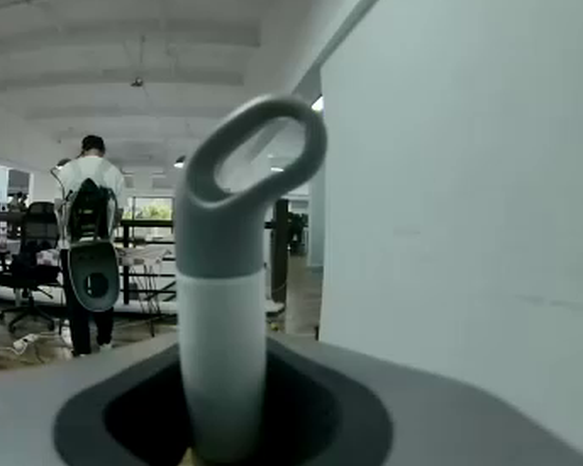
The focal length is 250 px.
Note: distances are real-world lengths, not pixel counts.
From pixel (22, 139) to pixel (12, 109) it is seventy-four centimetres.
Between pixel (12, 109) and pixel (22, 139), the one that comes first in depth is pixel (12, 109).
The depth of pixel (21, 161) is three hundred fifty-one centimetres.
Pixel (199, 94) lies at roughly four hundred twenty-four centimetres from the camera.
